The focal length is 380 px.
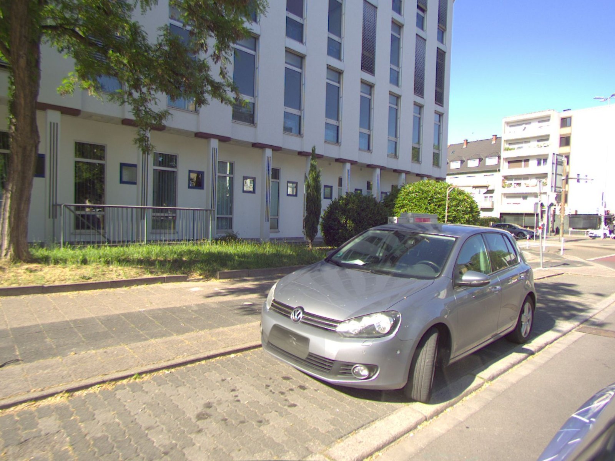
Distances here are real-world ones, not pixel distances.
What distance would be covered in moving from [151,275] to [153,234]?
607 cm

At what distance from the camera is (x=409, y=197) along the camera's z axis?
18467 mm

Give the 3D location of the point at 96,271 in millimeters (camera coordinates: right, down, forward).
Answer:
(-3817, 720, 6644)

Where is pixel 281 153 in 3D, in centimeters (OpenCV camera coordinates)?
(-116, -320, 1646)

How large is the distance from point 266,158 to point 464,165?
212ft

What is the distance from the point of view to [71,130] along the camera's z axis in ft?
35.0

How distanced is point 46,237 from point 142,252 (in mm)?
3020

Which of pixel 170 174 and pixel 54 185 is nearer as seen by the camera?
pixel 54 185

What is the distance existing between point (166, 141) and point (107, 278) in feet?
24.3

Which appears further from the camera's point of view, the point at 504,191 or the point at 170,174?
the point at 504,191

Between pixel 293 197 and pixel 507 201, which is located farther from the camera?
pixel 507 201

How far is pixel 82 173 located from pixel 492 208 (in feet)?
221

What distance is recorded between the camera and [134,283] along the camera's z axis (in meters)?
6.69

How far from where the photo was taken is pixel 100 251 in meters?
8.36

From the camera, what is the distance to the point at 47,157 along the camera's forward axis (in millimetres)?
9275

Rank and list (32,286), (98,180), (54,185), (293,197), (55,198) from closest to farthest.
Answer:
1. (32,286)
2. (54,185)
3. (55,198)
4. (98,180)
5. (293,197)

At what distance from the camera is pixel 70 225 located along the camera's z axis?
10741mm

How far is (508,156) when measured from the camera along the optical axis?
65.2 m

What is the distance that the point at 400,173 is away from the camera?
2120cm

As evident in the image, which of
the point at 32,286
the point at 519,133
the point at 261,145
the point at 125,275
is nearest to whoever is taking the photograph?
the point at 32,286

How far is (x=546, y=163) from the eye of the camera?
202 feet

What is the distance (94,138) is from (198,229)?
449 centimetres

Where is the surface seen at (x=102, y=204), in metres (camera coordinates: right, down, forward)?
(-5.17, -0.63, 9.22)
